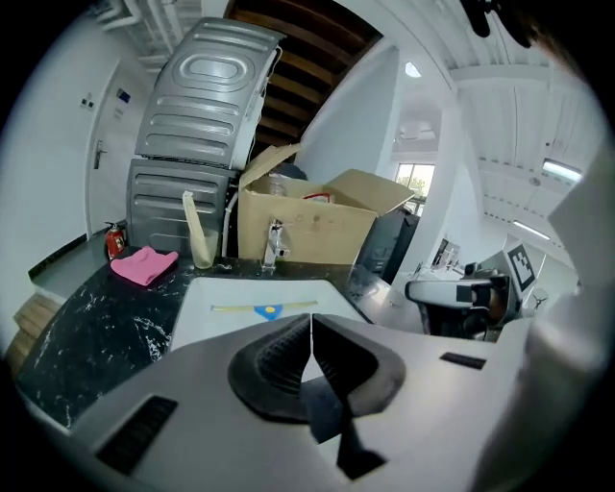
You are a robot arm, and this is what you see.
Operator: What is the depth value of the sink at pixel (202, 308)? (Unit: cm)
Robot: 25.2
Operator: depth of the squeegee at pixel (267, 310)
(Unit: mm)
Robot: 333
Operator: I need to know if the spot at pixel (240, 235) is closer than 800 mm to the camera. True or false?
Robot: true
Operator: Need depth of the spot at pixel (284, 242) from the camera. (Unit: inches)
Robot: 20.3
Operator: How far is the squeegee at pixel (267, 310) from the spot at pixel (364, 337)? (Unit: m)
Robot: 0.315
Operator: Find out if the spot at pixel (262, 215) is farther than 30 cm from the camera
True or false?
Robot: true
